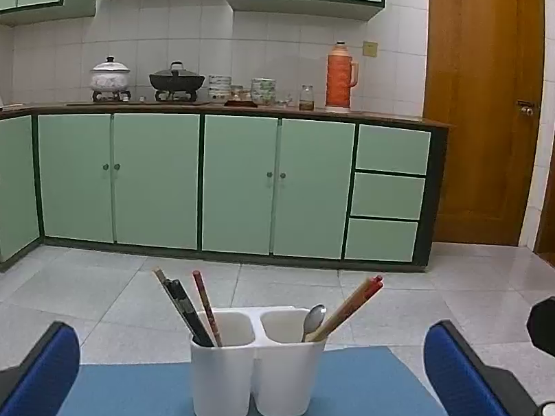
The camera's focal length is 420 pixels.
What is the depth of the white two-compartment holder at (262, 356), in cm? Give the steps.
Physical size: about 13.7 cm
Edges: (191, 366), (318, 361)
Apparent size = sqrt((318 - 191)^2 + (366 - 361)^2) = 127 px
Distance = focal length * physical size / apparent size = 420 * 13.7 / 127 = 45.3 cm
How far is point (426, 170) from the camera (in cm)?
192.1
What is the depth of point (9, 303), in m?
1.55
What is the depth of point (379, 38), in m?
2.26
